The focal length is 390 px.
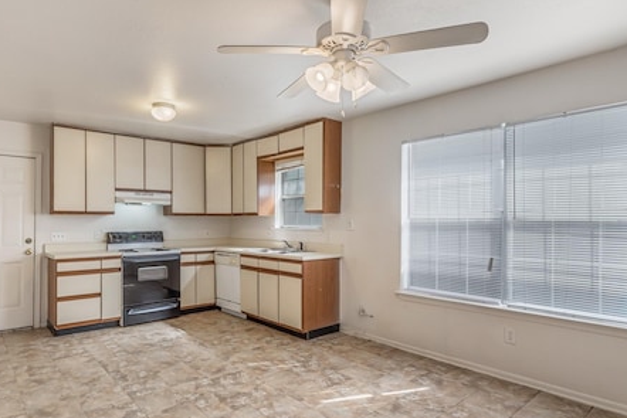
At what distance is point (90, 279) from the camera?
4.34m

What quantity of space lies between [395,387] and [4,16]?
3.58m

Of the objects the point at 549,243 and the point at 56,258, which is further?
the point at 56,258

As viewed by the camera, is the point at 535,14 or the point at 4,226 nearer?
the point at 535,14

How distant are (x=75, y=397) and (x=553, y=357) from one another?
358 centimetres

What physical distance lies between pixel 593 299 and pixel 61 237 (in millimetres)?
5454

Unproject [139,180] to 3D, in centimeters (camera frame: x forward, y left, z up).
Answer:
(508, 237, 38)

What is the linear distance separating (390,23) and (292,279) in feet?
9.21

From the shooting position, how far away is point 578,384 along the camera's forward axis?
9.78 ft

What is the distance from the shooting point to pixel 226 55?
2.70 meters

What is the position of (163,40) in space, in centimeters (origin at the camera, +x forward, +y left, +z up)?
(245, 97, 108)

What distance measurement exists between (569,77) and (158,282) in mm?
4701

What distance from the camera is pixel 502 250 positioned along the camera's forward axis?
134 inches

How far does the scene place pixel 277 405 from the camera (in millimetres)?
2682

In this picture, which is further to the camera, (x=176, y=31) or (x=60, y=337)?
(x=60, y=337)

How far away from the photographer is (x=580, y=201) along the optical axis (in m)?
3.04

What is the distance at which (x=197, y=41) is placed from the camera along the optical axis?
2484mm

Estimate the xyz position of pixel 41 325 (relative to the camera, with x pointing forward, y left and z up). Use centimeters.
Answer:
(444, 335, -143)

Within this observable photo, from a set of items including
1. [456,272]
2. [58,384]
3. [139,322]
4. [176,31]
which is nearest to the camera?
[176,31]

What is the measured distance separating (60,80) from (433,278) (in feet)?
12.3

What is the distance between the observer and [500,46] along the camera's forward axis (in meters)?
2.75

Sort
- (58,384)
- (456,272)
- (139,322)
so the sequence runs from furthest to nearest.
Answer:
(139,322) → (456,272) → (58,384)

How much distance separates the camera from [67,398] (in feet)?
8.64
